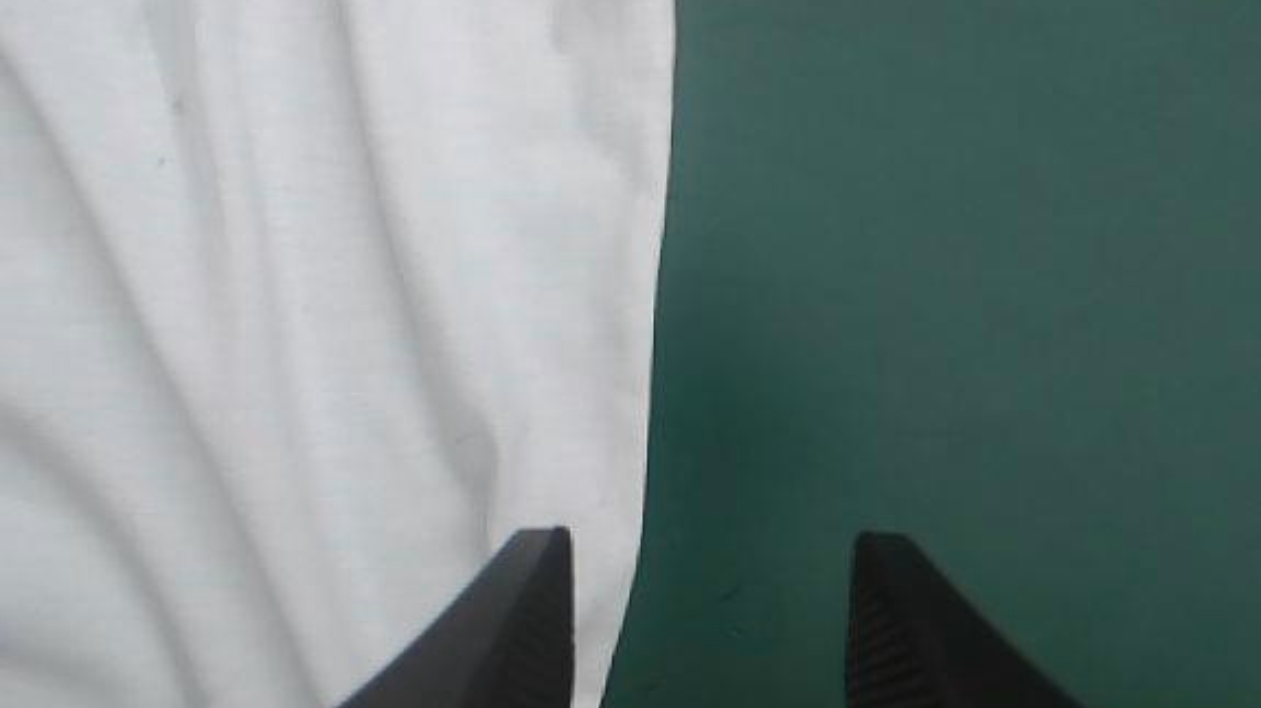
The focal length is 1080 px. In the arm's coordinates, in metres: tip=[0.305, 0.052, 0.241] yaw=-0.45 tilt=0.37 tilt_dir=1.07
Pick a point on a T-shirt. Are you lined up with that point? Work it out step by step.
T-shirt: pixel (288, 288)
Going straight down, the gripper lands at: (690, 450)
Offset right in the picture: about -0.102 m
Offset up in the picture: about 0.041 m
Picture right, in the arm's axes = (cos(yaw), sin(yaw)) = (cos(-0.45), sin(-0.45)) = (0.900, -0.435)
Picture up, in the arm's axes = (-sin(yaw), cos(yaw)) = (0.435, 0.900)
Move = offset right * picture right + offset up * picture up = -0.102 * (0.900, -0.435) + 0.041 * (0.435, 0.900) = (-0.074, 0.081) m
New position = tip + move = (0.305, 0.052) + (-0.074, 0.081) = (0.231, 0.133) m
Distance to move = sqrt((-0.074)^2 + 0.081^2) = 0.110 m
Lined up (within 0.02 m)? 0.110 >= 0.02, so no
